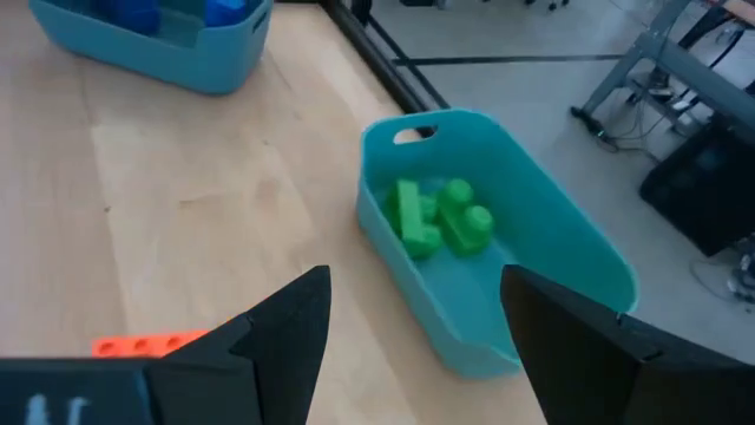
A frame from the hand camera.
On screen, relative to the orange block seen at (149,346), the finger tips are higher.
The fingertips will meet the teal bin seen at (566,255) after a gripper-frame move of 13.7 centimetres right, 8.0 centimetres down and 17.4 centimetres forward.
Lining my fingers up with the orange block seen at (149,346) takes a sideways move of 13.6 centimetres left.
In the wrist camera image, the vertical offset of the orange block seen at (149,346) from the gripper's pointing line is 8.4 centimetres down.
